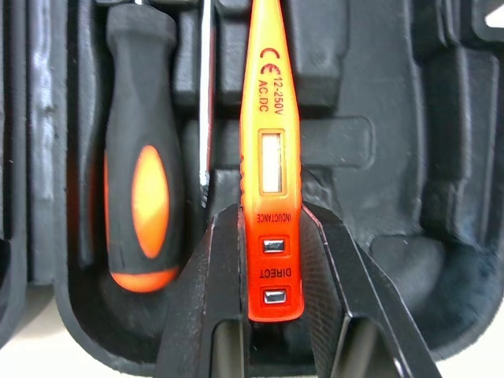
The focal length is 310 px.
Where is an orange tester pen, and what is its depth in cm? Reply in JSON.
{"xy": [269, 157], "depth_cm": 9.3}
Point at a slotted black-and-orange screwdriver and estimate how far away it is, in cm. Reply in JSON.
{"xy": [141, 197], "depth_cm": 9.9}
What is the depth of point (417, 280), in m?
0.112
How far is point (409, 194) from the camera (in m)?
0.114
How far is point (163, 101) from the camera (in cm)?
10.0
